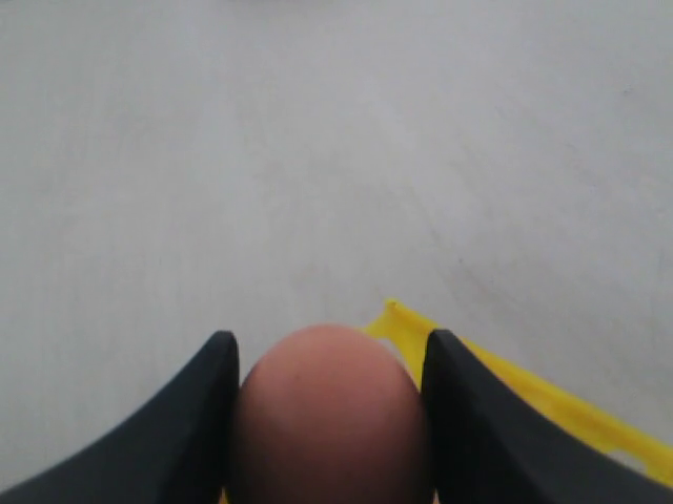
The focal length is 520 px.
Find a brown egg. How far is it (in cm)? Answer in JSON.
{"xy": [330, 427], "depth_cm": 8.7}
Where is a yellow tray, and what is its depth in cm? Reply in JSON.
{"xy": [398, 324], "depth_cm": 19.5}
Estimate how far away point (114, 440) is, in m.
0.08
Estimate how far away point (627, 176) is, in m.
0.24
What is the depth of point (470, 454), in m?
0.09
